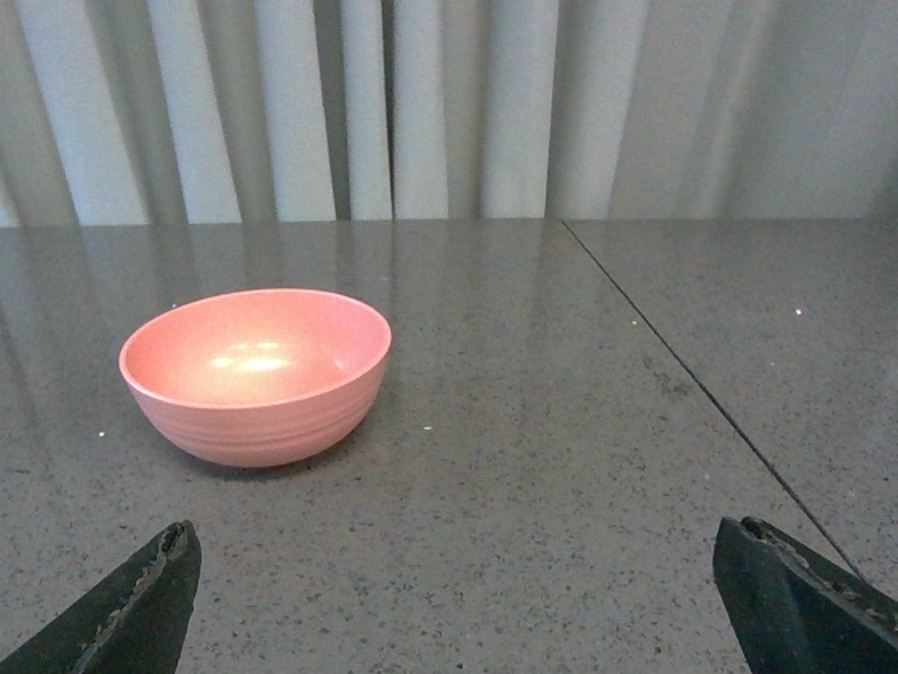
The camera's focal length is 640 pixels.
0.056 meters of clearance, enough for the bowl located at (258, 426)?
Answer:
no
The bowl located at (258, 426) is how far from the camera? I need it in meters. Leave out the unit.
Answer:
0.277
